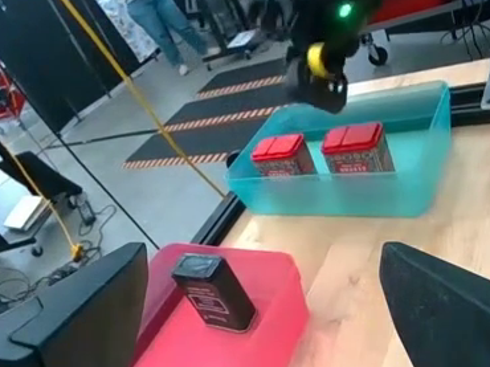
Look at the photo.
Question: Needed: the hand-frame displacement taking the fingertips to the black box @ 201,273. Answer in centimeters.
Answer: Shift 3 cm to the left, 16 cm down and 26 cm forward.

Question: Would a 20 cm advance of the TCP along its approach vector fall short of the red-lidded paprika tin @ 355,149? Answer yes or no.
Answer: Yes.

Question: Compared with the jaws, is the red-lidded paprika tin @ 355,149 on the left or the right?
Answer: Right, that's it.

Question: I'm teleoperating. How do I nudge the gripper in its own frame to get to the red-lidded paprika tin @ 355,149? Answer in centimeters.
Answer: Using the gripper's own axes, the move from the fingertips to the red-lidded paprika tin @ 355,149 is 14 cm to the right, 6 cm down and 37 cm forward.

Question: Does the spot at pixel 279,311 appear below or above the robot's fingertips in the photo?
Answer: The spot at pixel 279,311 appears below the robot's fingertips in the photo.

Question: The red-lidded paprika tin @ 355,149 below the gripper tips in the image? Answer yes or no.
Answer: No.

